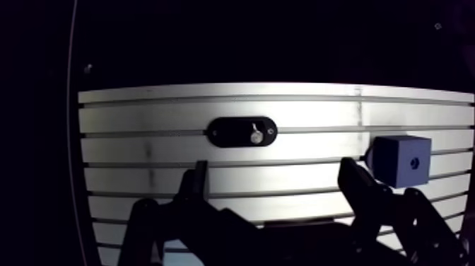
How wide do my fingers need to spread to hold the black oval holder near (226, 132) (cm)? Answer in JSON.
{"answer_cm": 4.4}
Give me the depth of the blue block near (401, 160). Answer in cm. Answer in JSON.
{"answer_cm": 35.0}
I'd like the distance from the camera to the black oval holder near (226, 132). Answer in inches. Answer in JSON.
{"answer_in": 15.8}
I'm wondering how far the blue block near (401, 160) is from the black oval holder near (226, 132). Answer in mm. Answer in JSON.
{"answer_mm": 275}
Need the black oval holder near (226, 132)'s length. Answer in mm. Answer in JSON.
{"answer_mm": 109}
